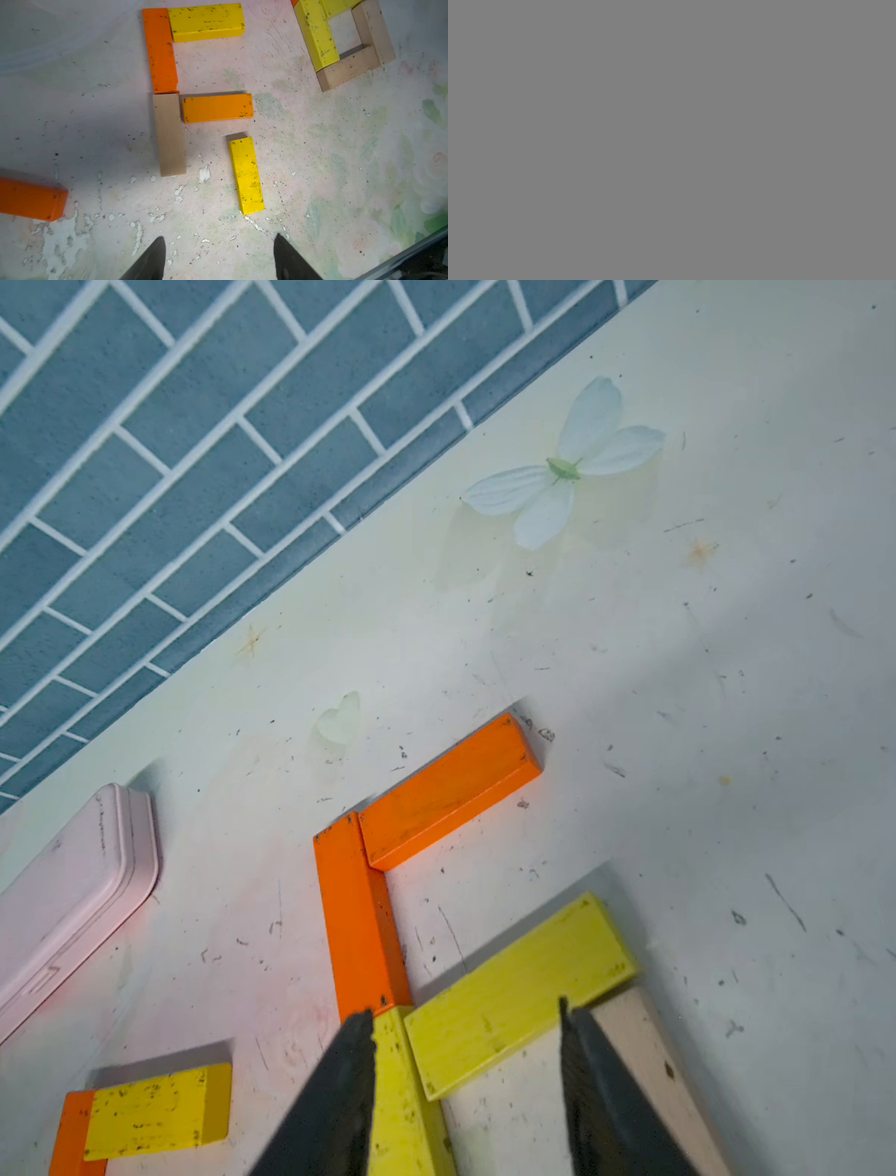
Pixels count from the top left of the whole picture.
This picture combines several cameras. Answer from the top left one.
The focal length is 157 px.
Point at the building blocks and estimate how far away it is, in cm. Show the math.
Position in the image: (217, 108)
Endpoints: (182, 110), (252, 105)
Apparent span = √((252 − 182)² + (110 − 105)²) = 70 px
Actual span ≈ 8.7 cm
Distance = focal length × actual span ÷ apparent span = 157 × 8.7 ÷ 70 = 19.5 cm
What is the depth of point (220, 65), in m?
0.20
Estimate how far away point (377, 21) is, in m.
0.23
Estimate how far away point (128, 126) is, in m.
0.18
